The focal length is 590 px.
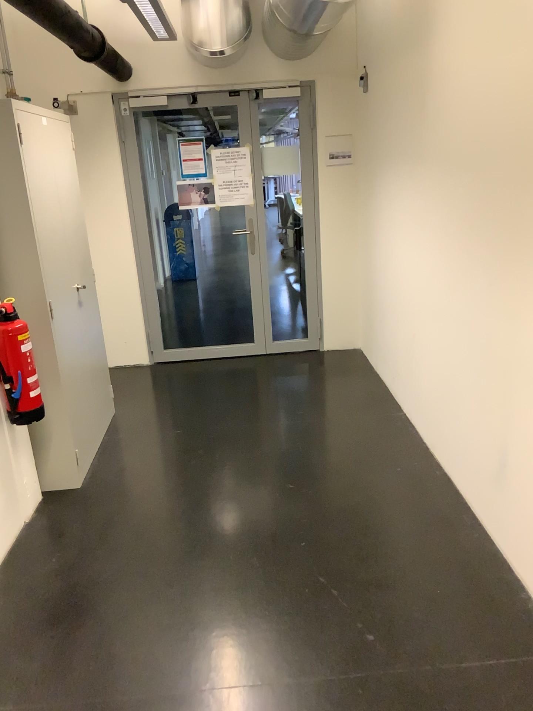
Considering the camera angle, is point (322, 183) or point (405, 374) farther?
point (322, 183)

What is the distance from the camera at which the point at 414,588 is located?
222 cm

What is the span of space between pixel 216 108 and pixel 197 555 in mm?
3377

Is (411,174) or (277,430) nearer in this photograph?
(411,174)

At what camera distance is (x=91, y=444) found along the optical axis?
3.47m

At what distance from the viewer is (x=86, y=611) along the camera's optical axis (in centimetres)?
222

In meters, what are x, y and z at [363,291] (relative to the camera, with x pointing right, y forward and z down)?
(0.81, 4.84, -0.46)

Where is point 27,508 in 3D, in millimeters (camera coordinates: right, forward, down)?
(-1113, 2766, 752)

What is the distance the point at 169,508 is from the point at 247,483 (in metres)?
0.42

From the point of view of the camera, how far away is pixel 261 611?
2.16 m

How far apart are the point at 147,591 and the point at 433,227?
210 cm

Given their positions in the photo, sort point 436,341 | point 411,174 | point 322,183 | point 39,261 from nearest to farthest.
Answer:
point 39,261 → point 436,341 → point 411,174 → point 322,183

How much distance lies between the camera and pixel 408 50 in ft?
10.0

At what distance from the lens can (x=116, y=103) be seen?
4383mm

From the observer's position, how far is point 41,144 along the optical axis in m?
2.91

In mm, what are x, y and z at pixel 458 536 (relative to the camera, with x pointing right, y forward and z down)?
(812, 2486, 793)

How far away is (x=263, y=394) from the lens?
4.18 m

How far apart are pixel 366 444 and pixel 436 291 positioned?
965 mm

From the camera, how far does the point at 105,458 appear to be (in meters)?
3.40

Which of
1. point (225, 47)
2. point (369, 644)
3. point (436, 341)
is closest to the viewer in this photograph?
point (369, 644)

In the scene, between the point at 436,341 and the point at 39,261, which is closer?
the point at 39,261

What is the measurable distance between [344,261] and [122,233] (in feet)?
5.90

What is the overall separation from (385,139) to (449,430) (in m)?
1.88
